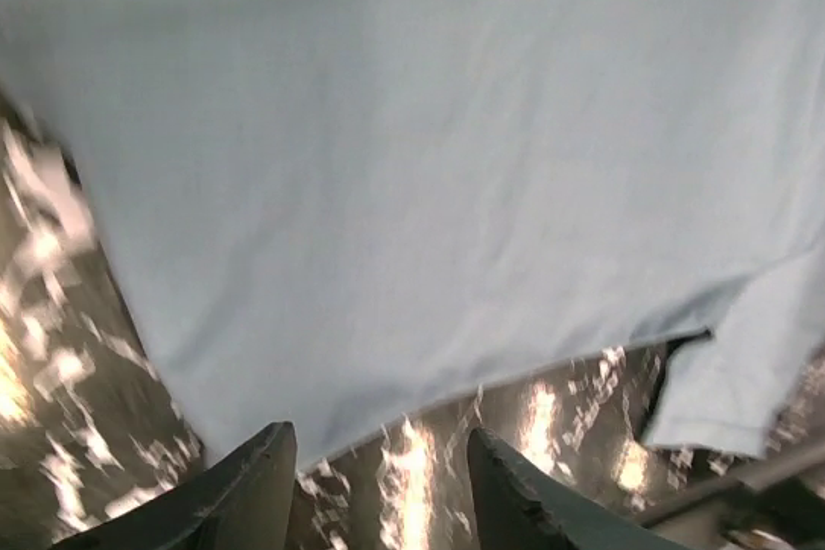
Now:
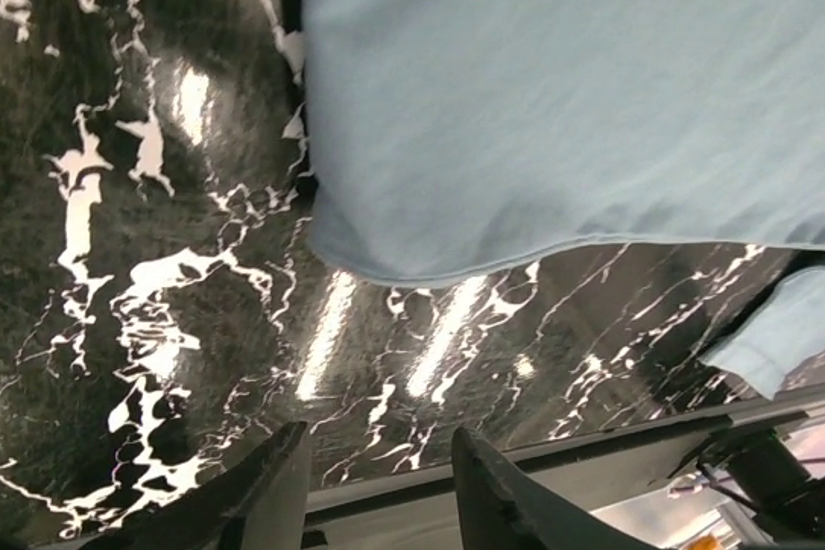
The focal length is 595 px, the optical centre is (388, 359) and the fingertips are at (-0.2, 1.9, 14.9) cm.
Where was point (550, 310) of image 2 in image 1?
[446, 452]
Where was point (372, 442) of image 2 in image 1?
out of view
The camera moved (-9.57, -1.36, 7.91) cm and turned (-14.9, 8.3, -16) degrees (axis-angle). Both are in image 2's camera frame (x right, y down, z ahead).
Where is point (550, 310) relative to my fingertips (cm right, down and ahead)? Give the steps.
Match in image 1: (446, 452)
Lens distortion: small
With the camera's turn undone = (446, 452) rotated by (14.9, -8.3, 16) degrees = (354, 298)
Shift in x = 354 − 550 = -196 px
Pixels from centre = 354 − 388 = -34 px
Depth = (focal length × move right − pixels from centre × move ahead) / shift = (595 × (-9.57) − (-34) × 7.91) / (-196) = (-5694.15 − (-268.94)) / (-196) = -5425.21 / (-196) = 27.7 cm
Right of the camera = (x − centre x) × depth / focal length = (550 − 388) × 27.7 / 595 = 7.5 cm
Down from the camera = (y − centre y) × depth / focal length = (310 − 359) × 27.7 / 595 = -2.3 cm
Offset = (right, down, depth) − fingertips = (7.5, -2.3, 27.7) − (-0.2, 1.9, 14.9) = (7.7, -4.2, 12.8) cm
Would the fingertips close on that exact spot? no
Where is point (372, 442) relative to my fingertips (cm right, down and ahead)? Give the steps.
Match in image 1: out of view, so can't triangulate
Depth ≈ 30.5 cm
Right of the camera = (x − centre x) × depth / focal length = (372 − 388) × 30.5 / 595 = -0.8 cm
Down from the camera = (y − centre y) × depth / focal length = (442 − 359) × 30.5 / 595 = 4.3 cm
Offset = (right, down, depth) − fingertips = (-0.8, 4.3, 30.5) − (-0.2, 1.9, 14.9) = (-0.6, 2.4, 15.6) cm
Would the fingertips close on that exact spot? no
